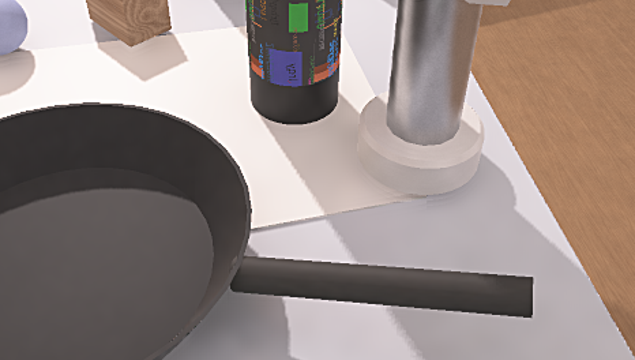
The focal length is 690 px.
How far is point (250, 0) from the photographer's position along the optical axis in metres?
0.512

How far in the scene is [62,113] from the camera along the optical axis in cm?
51.6

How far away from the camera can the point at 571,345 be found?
0.431 m

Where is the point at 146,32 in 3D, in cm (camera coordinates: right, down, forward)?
(-16.1, -14.0, 65.4)

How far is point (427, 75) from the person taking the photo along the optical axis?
0.463 metres

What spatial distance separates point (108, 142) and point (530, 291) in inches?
12.75

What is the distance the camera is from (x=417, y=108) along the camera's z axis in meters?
0.484

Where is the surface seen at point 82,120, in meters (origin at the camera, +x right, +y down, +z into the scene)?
(-0.173, -0.045, 0.520)

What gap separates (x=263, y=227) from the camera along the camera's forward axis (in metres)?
0.496

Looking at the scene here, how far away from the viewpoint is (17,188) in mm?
513

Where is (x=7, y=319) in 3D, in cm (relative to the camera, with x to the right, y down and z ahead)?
(-18.6, 8.3, 43.5)

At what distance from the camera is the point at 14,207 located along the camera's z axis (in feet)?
1.639

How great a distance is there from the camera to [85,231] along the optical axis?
485mm
